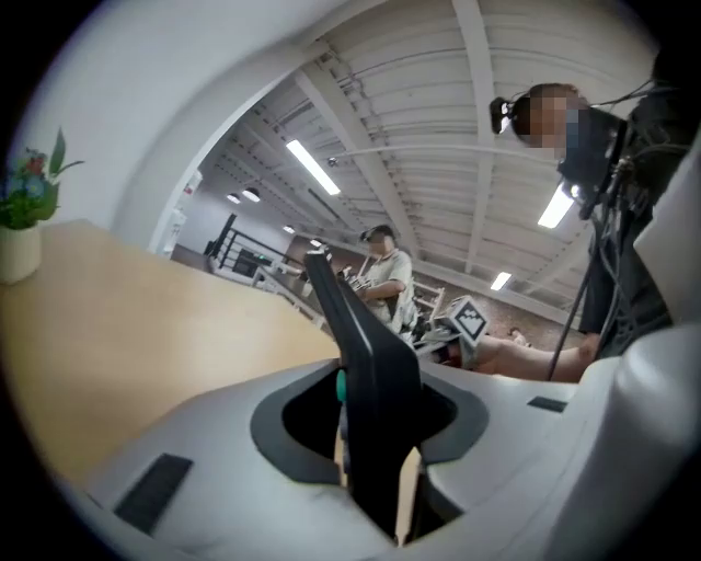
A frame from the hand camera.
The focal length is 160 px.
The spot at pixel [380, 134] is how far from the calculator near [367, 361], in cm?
About 260.4 centimeters apart.

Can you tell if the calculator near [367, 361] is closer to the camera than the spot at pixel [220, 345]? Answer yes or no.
Yes.

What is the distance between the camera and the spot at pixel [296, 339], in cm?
Close to 48.9 centimeters.

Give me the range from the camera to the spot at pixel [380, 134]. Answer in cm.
Maybe 181.1 centimeters.

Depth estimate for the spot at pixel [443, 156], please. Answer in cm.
Depth: 170.4 centimeters.

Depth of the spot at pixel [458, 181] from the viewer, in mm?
1940 millimeters.

